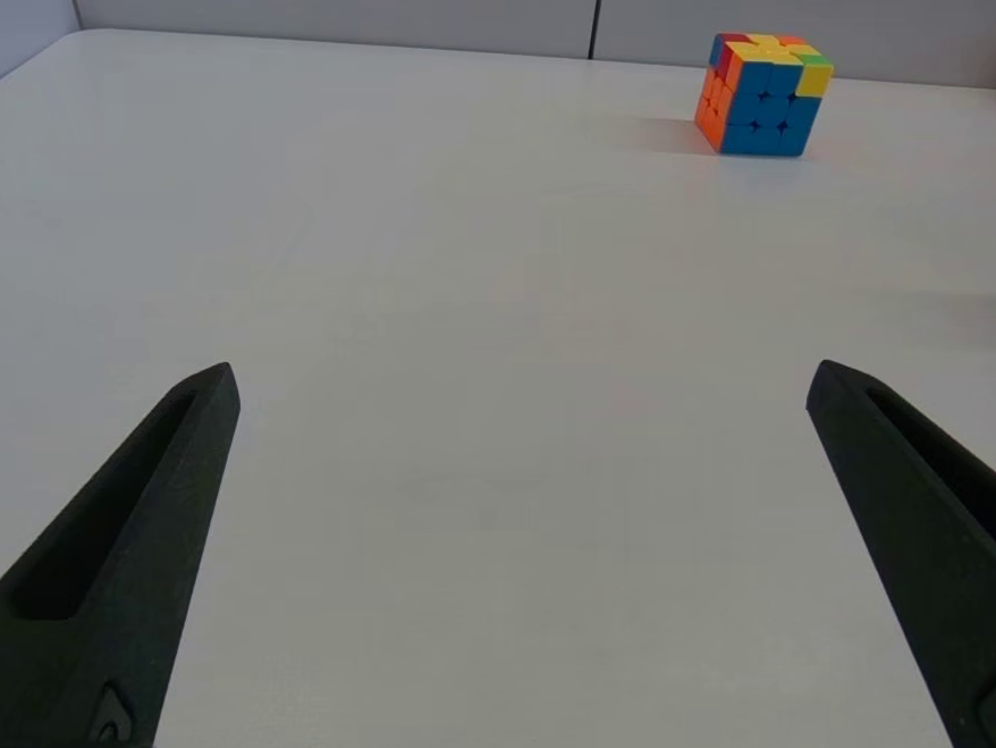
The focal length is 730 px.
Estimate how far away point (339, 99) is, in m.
0.493
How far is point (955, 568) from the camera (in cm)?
8.4
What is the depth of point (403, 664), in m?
0.192
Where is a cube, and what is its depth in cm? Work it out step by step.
Pixel: (767, 75)
Opposite edges: (705, 81), (818, 109)
Span in pixels = √((818 − 705)² + (109 − 81)²) = 116 px
Physical span ≈ 7.1 cm
Distance from the camera = focal length × physical span / span in pixels = 730 × 7.1 / 116 = 44.7 cm
